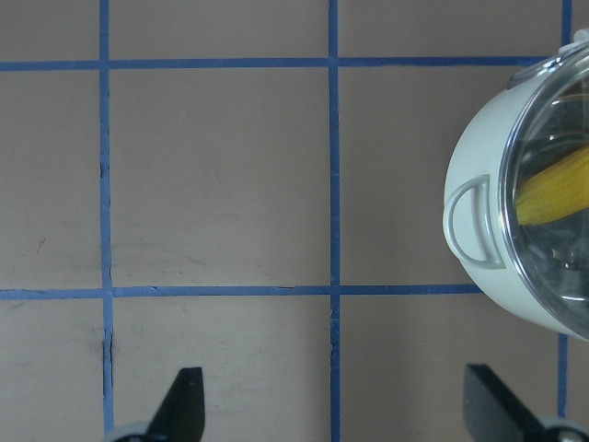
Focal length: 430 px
The horizontal offset in the image from the tool tip to the corn is 0.205 metres to the right.
The horizontal offset in the image from the tool tip to the lid located at (545,163) is 0.213 metres to the right.
The horizontal offset in the image from the tool tip to the pot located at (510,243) is 0.142 metres to the right.
